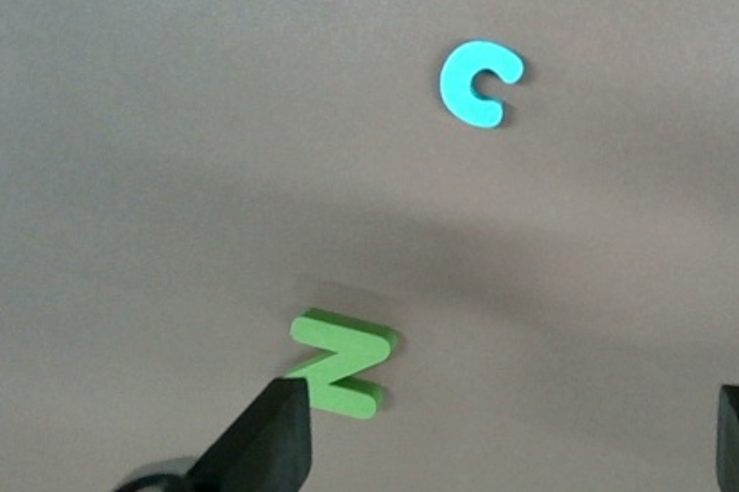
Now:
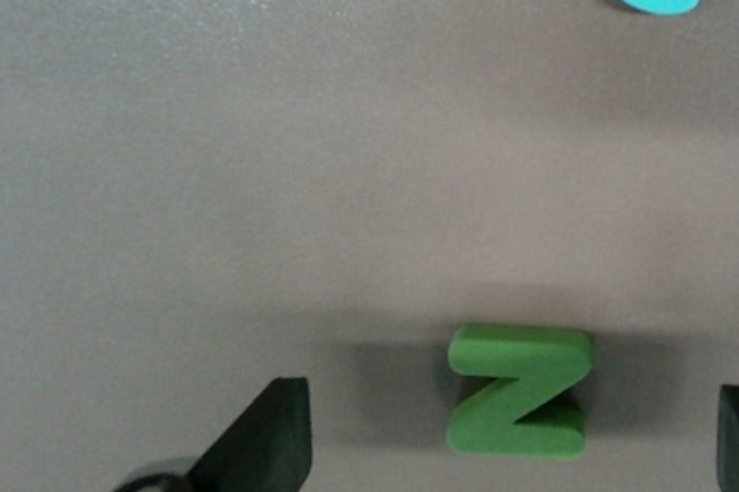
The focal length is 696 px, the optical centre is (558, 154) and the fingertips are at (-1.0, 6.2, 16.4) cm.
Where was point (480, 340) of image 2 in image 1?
[316, 321]
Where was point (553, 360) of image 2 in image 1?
[365, 344]
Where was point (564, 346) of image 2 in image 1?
[374, 335]
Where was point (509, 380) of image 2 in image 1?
[331, 352]
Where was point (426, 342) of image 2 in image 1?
[277, 315]
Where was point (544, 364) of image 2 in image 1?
[358, 345]
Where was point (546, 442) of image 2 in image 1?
[349, 402]
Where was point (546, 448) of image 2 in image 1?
[348, 406]
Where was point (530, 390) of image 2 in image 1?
[344, 362]
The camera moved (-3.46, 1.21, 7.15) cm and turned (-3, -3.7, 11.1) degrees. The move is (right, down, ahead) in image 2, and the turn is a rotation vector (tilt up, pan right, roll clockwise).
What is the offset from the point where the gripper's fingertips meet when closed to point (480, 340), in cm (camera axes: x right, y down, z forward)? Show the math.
In image 1: (316, 321)
Lens distortion: small
Corrected for the turn = (316, 321) rotated by (3, 3.7, -11.1) degrees = (400, 318)
Disparity in x = 400 - 480 = -80 px
Pixels from centre = 400 - 558 = -158 px
Depth = (focal length * move right - pixels from centre * move ahead) / disparity = (696 * (-3.46) - (-158) * 7.15) / (-80) = (-2408.16 - (-1129.7)) / (-80) = -1278.46 / (-80) = 16.0 cm
Right of the camera = (x - centre x) * depth / focal length = (480 - 558) * 16.0 / 696 = -1.8 cm
Down from the camera = (y - centre y) * depth / focal length = (340 - 154) * 16.0 / 696 = 4.3 cm
From the fingertips = (right, down, depth) - fingertips = (-1.8, 4.3, 16.0) - (-1.0, 6.2, 16.4) = (-0.8, -1.9, -0.4) cm
Would closing now pinch that exact spot? no
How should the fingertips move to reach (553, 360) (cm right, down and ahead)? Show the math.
In image 1: (365, 344)
Lens distortion: small
Corrected for the turn = (365, 344) rotated by (3, 3.7, -11.1) degrees = (450, 331)
Disparity in x = 450 - 553 = -103 px
Pixels from centre = 450 - 558 = -108 px
Depth = (focal length * move right - pixels from centre * move ahead) / disparity = (696 * (-3.46) - (-108) * 7.15) / (-103) = (-2408.16 - (-772.2)) / (-103) = -1635.96 / (-103) = 15.9 cm
Right of the camera = (x - centre x) * depth / focal length = (553 - 558) * 15.9 / 696 = -0.1 cm
Down from the camera = (y - centre y) * depth / focal length = (360 - 154) * 15.9 / 696 = 4.7 cm
From the fingertips = (right, down, depth) - fingertips = (-0.1, 4.7, 15.9) - (-1.0, 6.2, 16.4) = (0.9, -1.5, -0.5) cm
Would closing now pinch that exact spot? maybe
